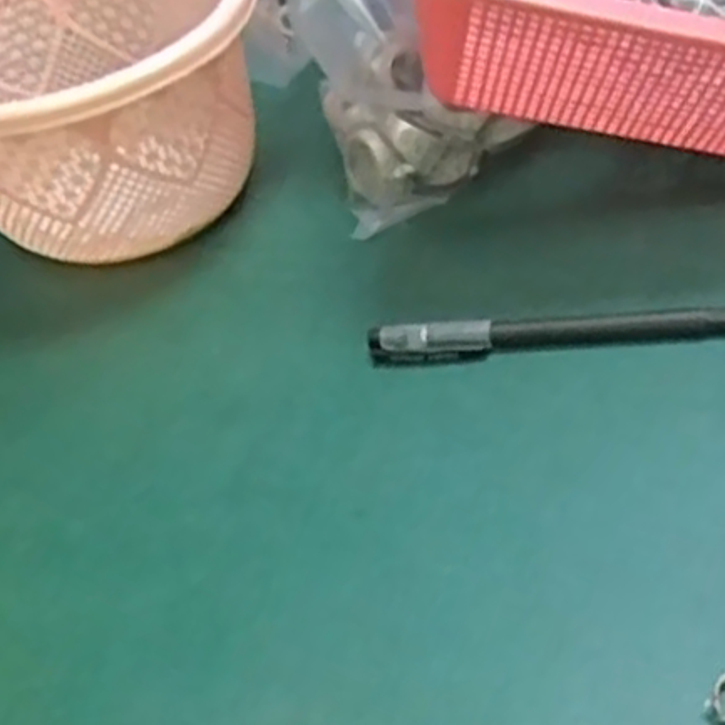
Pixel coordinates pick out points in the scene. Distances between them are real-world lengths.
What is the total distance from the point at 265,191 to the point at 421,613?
0.234 m

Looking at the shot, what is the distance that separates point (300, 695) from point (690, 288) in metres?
0.192

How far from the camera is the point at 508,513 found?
320mm

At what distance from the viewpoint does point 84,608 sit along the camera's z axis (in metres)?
0.337

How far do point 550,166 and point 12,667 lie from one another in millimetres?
268

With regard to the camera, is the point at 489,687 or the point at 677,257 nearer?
the point at 489,687

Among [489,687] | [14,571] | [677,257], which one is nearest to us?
[489,687]

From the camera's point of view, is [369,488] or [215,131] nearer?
[369,488]

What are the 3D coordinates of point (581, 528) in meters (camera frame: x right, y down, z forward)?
(0.065, 0.049, 0.311)

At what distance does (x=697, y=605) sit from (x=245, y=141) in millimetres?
272

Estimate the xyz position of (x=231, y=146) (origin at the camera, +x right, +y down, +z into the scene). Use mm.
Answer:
(-49, -85, 451)

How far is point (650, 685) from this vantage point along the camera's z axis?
10.61 inches

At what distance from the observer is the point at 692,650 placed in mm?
273

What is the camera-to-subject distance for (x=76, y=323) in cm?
44.5

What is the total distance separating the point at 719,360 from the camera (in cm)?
34.7

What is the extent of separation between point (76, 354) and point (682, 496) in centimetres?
23.8

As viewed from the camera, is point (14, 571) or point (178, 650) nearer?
point (178, 650)

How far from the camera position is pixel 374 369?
0.384m

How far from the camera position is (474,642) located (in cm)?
29.3

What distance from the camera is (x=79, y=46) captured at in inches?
20.24

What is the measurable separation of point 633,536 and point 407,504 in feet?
0.234

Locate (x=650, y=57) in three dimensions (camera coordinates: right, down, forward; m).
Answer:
(0.092, -0.097, 0.338)

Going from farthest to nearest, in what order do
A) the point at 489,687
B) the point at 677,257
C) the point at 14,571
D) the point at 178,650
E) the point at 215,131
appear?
1. the point at 215,131
2. the point at 677,257
3. the point at 14,571
4. the point at 178,650
5. the point at 489,687
